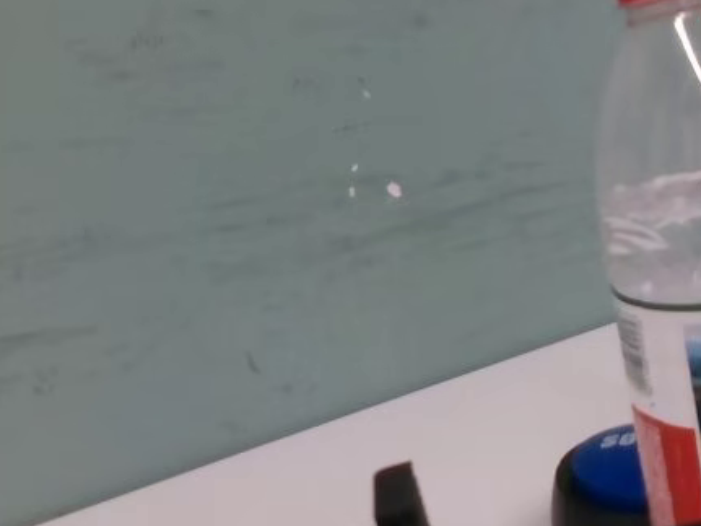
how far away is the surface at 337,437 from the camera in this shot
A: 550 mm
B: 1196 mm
A

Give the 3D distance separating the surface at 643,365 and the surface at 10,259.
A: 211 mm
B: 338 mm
B

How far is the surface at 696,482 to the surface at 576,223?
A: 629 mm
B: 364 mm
B

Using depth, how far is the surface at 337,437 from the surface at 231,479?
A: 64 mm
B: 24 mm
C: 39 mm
A

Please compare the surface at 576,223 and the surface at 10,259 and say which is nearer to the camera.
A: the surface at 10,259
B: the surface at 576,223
A

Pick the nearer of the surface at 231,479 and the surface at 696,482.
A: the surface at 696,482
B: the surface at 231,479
A

